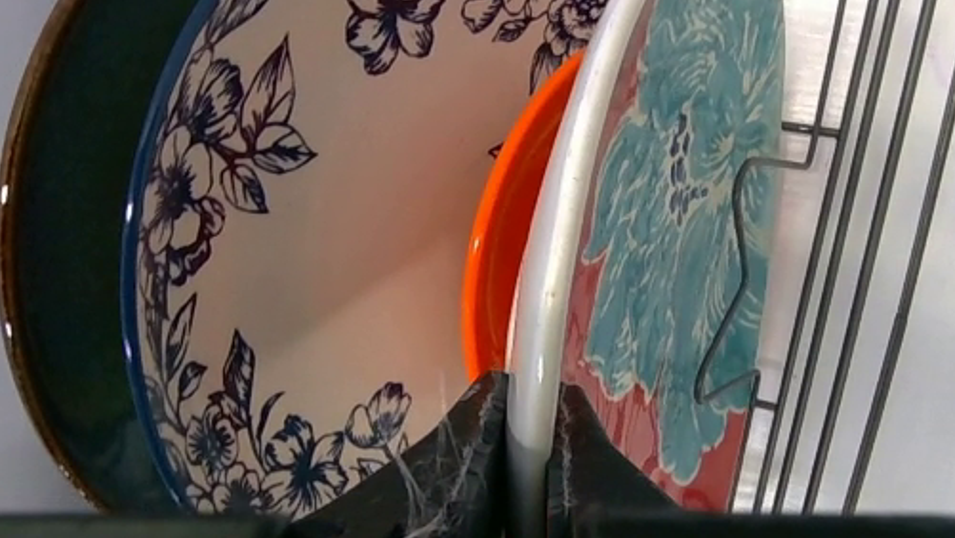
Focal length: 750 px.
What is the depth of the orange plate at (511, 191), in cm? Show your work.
Physical size ≈ 7.9 cm
Edges: (469, 374), (540, 89)
Size in the image = √((540 − 469)² + (374 − 89)²) = 294 px
Depth = focal length × physical size ÷ size in the image = 750 × 7.9 ÷ 294 = 20.2 cm
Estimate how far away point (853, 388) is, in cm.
31.1
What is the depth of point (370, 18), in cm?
18.8
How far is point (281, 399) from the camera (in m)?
0.193
